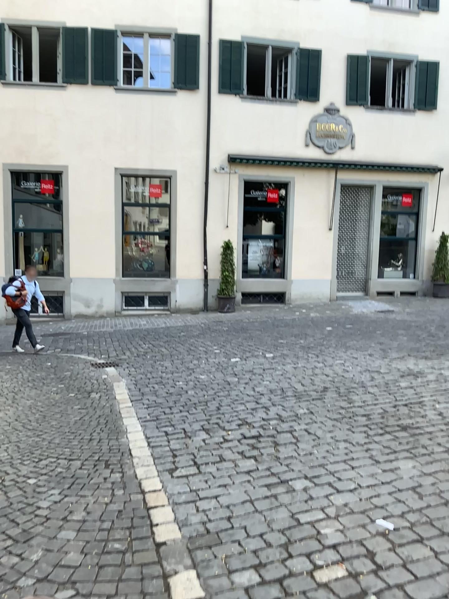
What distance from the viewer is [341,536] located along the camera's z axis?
2525 mm

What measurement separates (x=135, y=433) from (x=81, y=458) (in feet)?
2.11

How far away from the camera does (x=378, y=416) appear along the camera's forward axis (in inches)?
174

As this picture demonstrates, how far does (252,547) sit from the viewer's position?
245 cm

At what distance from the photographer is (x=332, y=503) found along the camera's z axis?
9.39 feet

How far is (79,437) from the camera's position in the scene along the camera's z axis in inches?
163

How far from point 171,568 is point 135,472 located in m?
1.17

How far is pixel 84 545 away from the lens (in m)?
2.50

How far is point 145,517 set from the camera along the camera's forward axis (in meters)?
2.78

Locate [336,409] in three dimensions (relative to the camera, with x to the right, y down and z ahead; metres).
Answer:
(1.04, 1.05, 4.67)

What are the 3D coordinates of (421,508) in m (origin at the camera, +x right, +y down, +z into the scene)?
(1.08, 1.16, 2.76)

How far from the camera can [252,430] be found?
165 inches

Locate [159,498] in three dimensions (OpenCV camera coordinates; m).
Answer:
(-0.40, 1.21, 3.01)

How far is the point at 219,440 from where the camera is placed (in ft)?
13.2

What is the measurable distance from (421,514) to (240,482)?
3.58 ft
